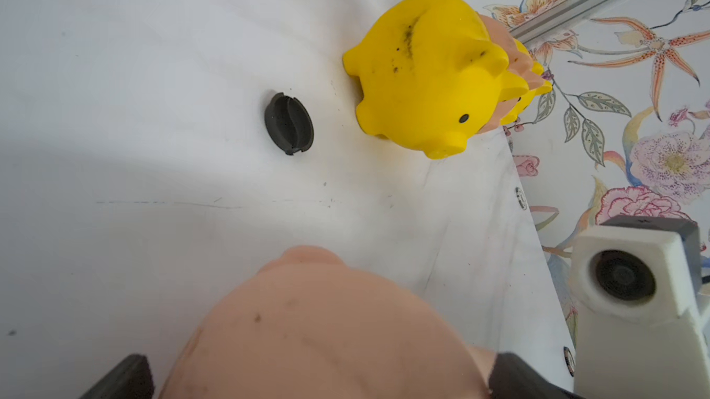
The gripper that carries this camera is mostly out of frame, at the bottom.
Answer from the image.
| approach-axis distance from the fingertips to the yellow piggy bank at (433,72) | 17.2cm. |
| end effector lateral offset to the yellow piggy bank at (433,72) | Right by 7.3cm. |
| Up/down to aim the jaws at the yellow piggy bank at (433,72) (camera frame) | Up. |
